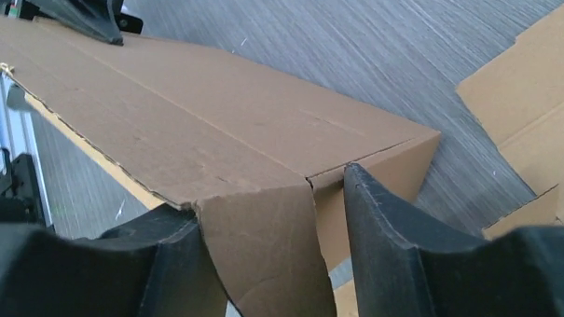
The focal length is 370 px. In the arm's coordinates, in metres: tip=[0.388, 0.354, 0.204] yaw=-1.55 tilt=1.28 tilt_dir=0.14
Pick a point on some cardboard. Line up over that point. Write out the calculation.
Cardboard: pixel (245, 129)
Where the gripper would land: (292, 167)
Gap right in the picture ~ -0.020 m
Gap up in the picture ~ 0.017 m
Picture right, in the arm's axes = (cos(yaw), sin(yaw)) = (cos(-1.55), sin(-1.55)) = (0.021, -1.000)
Picture up, in the arm's axes = (-sin(yaw), cos(yaw)) = (1.000, 0.021)
Move = gap right * picture right + gap up * picture up = -0.020 * (0.021, -1.000) + 0.017 * (1.000, 0.021) = (0.017, 0.020) m
Goal = tip + move = (0.388, 0.354) + (0.017, 0.020) = (0.405, 0.374) m
Distance to move = sqrt(0.017**2 + 0.020**2) = 0.026 m
Lined up to begin with (within 0.02 m)? 0.026 >= 0.02, so no
